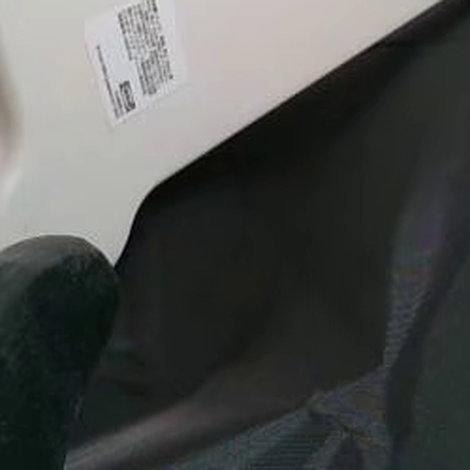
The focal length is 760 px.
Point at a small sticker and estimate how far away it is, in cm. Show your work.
Pixel: (134, 42)
Edges: (125, 7), (154, 102)
Size in the image = sqrt((154 - 125)**2 + (102 - 7)**2) = 99 px
True size ~ 2.9 cm
Depth = focal length * true size / size in the image = 760 * 2.9 / 99 = 22.3 cm
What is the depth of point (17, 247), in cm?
9.2
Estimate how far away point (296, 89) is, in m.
0.27
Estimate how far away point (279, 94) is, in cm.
26.6
